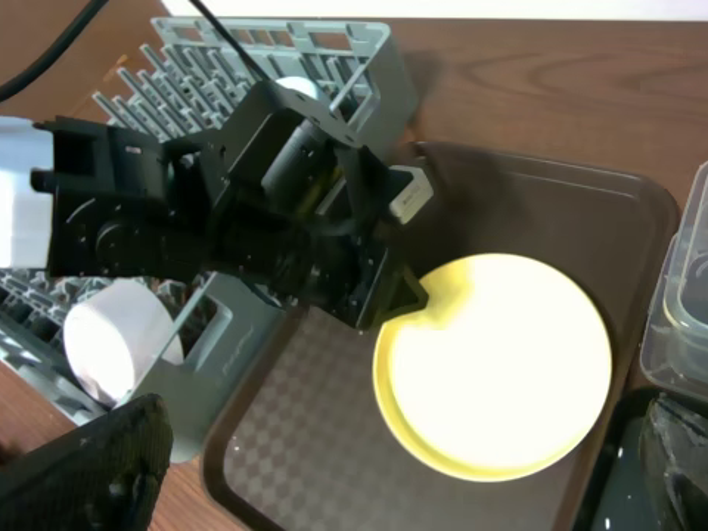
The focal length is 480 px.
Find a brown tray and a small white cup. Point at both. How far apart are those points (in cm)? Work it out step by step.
Brown tray: pixel (310, 471), depth ≈ 39.0 cm
Small white cup: pixel (117, 325), depth ≈ 39.6 cm
Difference across the image ≈ 20.1 cm
Depth difference = 39.6 - 39.0 = 0.6 cm
Total distance = sqrt(difference across the image^2 + depth difference^2) = sqrt(20.1^2 + 0.6^2) = 20.1 cm
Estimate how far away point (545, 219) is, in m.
0.45
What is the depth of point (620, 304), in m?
0.38
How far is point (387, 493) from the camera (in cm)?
36.3
